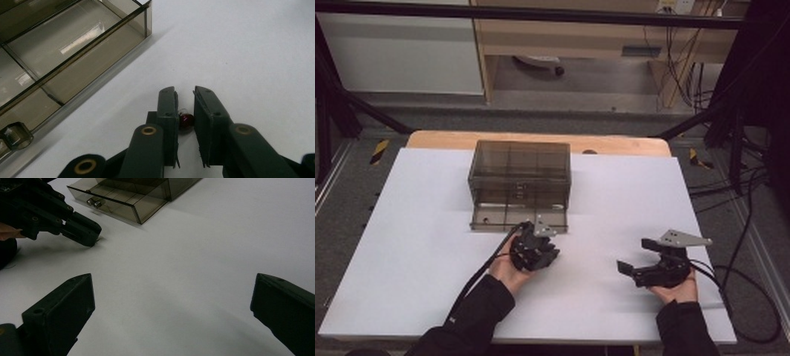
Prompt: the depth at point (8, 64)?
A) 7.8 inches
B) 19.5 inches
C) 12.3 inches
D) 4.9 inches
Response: D)

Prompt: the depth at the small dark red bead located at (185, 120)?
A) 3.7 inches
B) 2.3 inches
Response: A)

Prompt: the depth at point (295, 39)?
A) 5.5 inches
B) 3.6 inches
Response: A)

